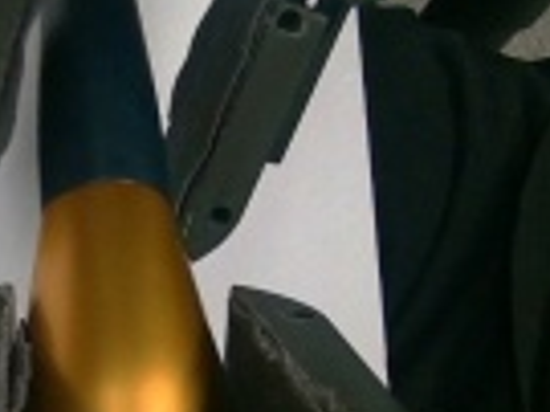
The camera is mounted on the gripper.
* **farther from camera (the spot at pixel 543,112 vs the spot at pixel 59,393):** the spot at pixel 543,112
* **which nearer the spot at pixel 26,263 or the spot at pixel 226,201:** the spot at pixel 226,201
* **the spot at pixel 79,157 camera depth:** 93 mm
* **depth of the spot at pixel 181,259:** 91 mm
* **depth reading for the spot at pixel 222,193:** 127 mm
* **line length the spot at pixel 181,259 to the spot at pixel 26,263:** 86 mm
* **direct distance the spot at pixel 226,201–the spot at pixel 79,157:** 38 mm
